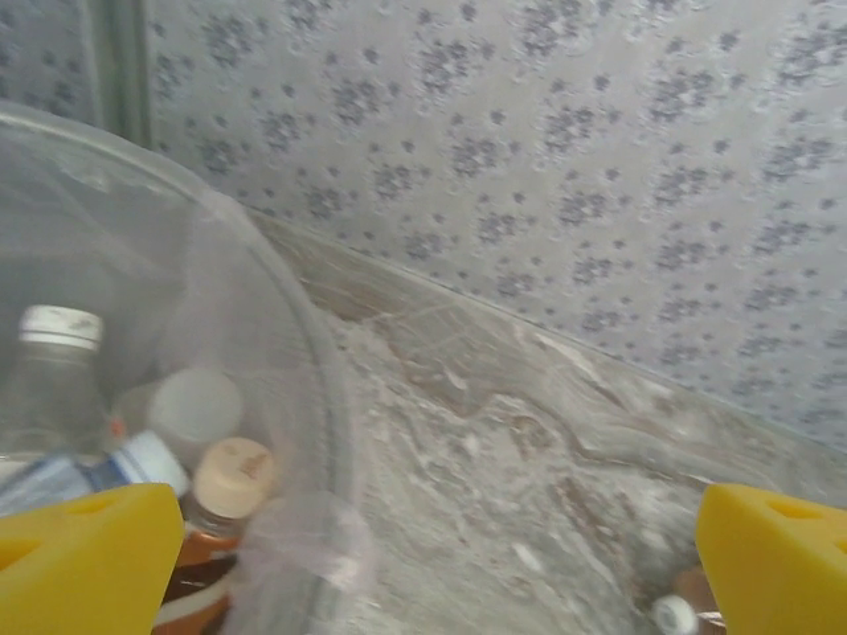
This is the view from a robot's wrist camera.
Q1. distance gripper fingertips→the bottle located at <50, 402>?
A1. 23.6 cm.

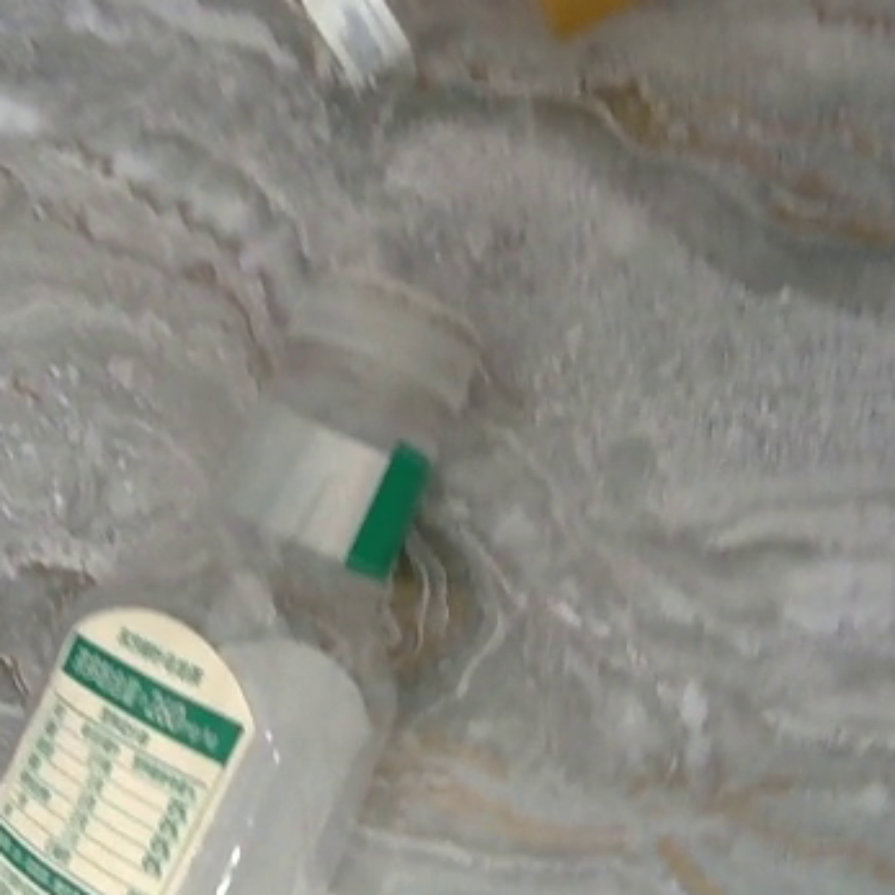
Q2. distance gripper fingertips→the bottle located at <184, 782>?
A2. 9.4 cm.

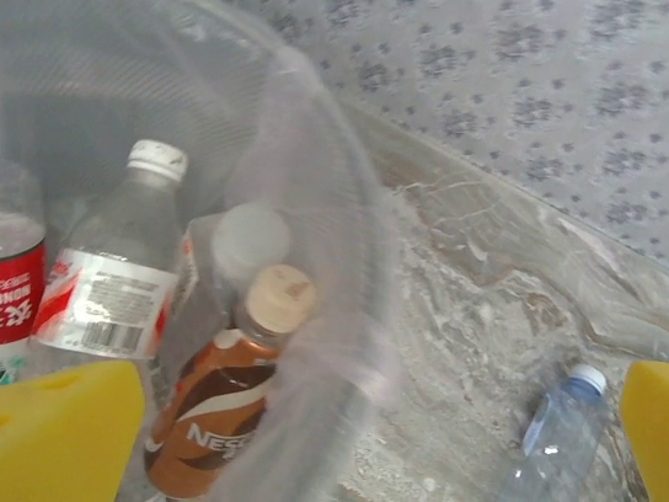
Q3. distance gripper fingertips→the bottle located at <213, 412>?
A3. 19.5 cm.

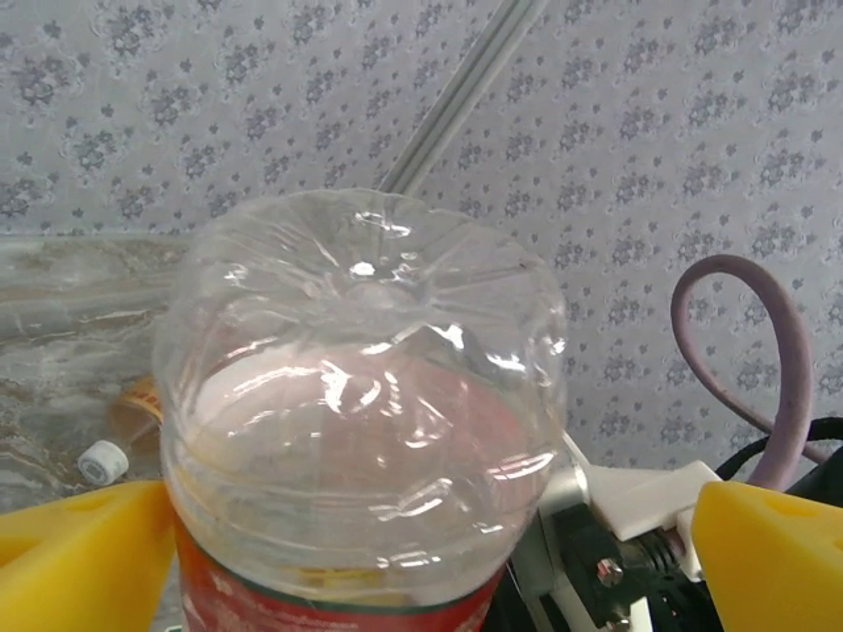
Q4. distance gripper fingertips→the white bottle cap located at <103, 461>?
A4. 37.5 cm.

